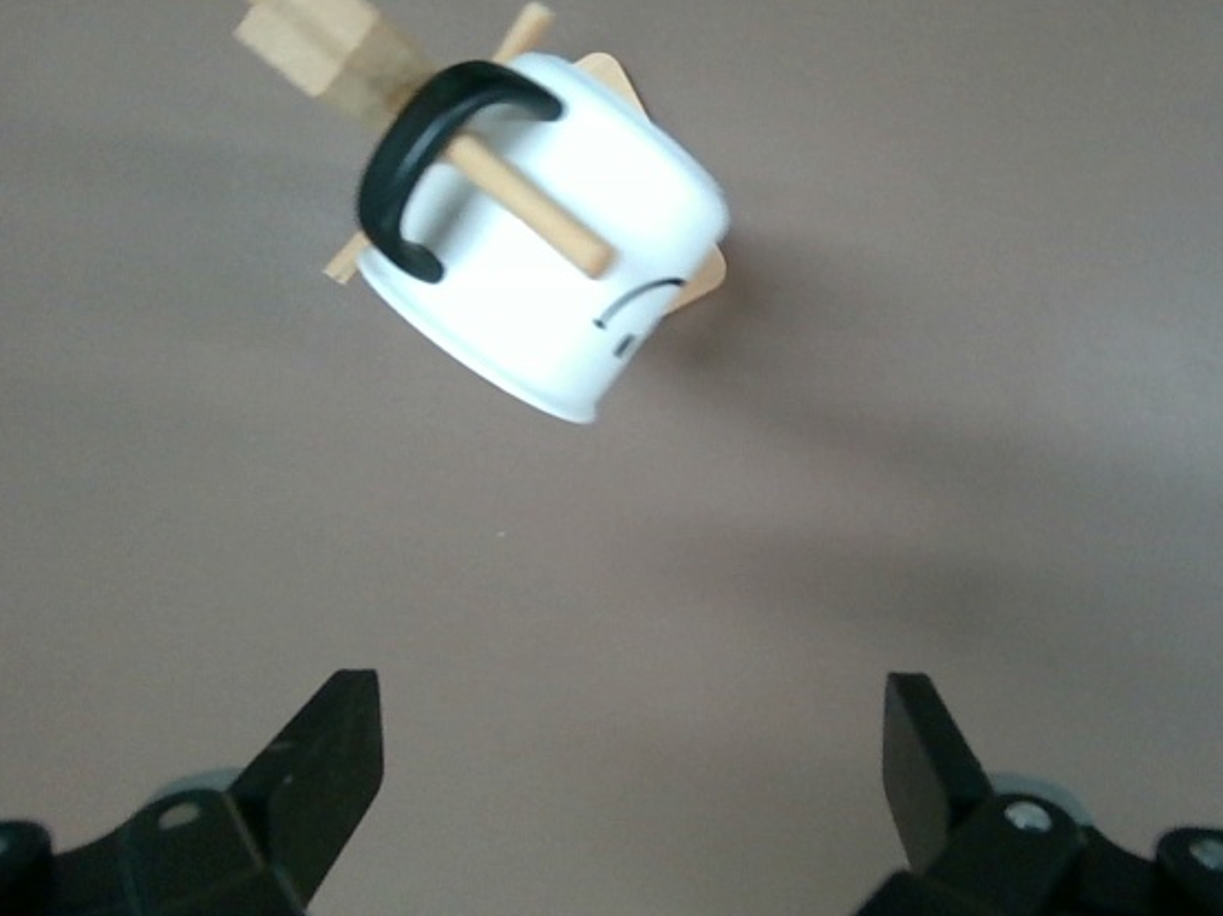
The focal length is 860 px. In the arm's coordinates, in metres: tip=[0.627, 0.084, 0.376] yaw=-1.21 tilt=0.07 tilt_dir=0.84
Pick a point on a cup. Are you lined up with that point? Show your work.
Cup: pixel (500, 294)
Going straight down, the gripper lands at: (693, 479)
Offset right in the picture ≈ -0.046 m
Offset up in the picture ≈ 0.091 m
Picture right, in the arm's axes = (cos(yaw), sin(yaw)) = (cos(-1.21), sin(-1.21)) = (0.353, -0.936)
Picture up, in the arm's axes = (-sin(yaw), cos(yaw)) = (0.936, 0.353)
Move = offset right * picture right + offset up * picture up = -0.046 * (0.353, -0.936) + 0.091 * (0.936, 0.353) = (0.069, 0.075) m
Target = tip + move = (0.627, 0.084) + (0.069, 0.075) = (0.696, 0.159) m
Length of the move = sqrt(0.069^2 + 0.075^2) = 0.102 m
Lined up (within 0.02 m)? 0.102 >= 0.02, so no
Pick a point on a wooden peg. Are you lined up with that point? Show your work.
Wooden peg: pixel (515, 188)
Going straight down, the gripper lands at: (693, 479)
Offset right in the picture ≈ -0.033 m
Offset up in the picture ≈ 0.114 m
Picture right, in the arm's axes = (cos(yaw), sin(yaw)) = (cos(-1.21), sin(-1.21)) = (0.353, -0.936)
Picture up, in the arm's axes = (-sin(yaw), cos(yaw)) = (0.936, 0.353)
Move = offset right * picture right + offset up * picture up = -0.033 * (0.353, -0.936) + 0.114 * (0.936, 0.353) = (0.095, 0.071) m
Target = tip + move = (0.627, 0.084) + (0.095, 0.071) = (0.722, 0.155) m
Length of the move = sqrt(0.095^2 + 0.071^2) = 0.119 m
Lined up (within 0.02 m)? 0.119 >= 0.02, so no
